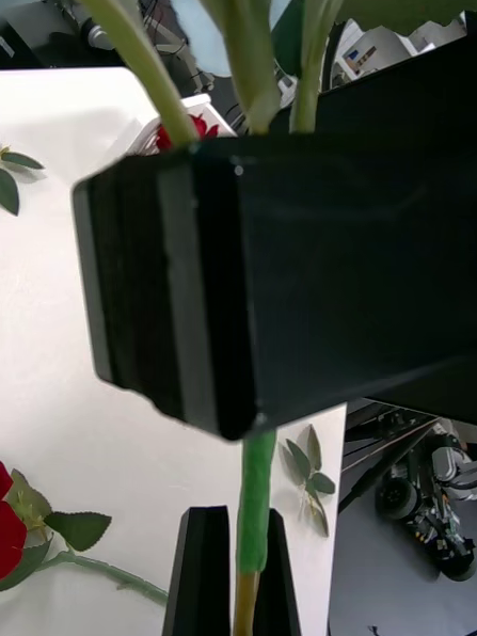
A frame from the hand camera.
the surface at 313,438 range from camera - 24 in
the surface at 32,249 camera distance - 17 in
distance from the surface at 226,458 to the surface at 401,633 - 71 in
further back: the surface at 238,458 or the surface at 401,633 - The surface at 401,633
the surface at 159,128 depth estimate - 22 in
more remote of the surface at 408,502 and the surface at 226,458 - The surface at 408,502
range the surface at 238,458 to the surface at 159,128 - 17 in
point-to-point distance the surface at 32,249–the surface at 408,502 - 82 in
